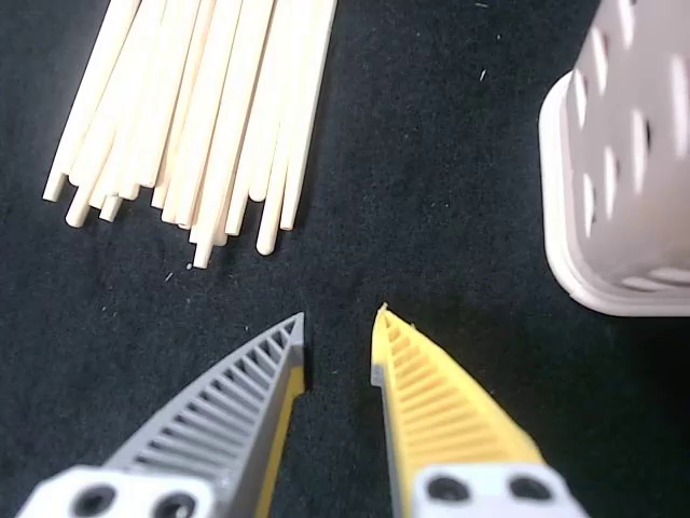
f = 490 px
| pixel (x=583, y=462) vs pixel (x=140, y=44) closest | Pixel (x=583, y=462) |
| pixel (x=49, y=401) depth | 166 mm |
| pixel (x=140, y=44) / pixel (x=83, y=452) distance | 142 mm |
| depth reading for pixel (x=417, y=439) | 81 mm |
